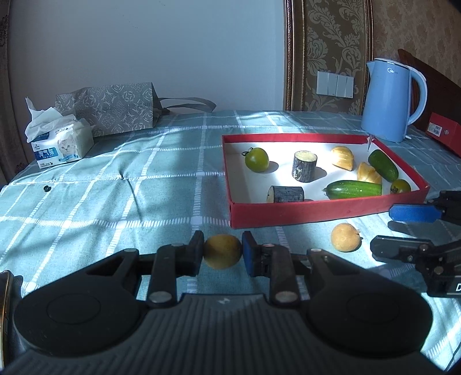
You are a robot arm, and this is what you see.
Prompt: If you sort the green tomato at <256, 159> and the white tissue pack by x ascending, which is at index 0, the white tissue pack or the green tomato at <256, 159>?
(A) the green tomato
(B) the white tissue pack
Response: B

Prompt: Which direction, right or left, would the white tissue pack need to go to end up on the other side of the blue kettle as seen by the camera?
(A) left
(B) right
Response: B

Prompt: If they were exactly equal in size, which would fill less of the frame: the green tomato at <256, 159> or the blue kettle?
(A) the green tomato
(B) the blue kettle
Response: B

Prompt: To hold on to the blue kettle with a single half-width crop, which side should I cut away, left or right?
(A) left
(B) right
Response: A

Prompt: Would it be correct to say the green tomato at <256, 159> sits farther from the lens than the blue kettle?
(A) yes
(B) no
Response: B

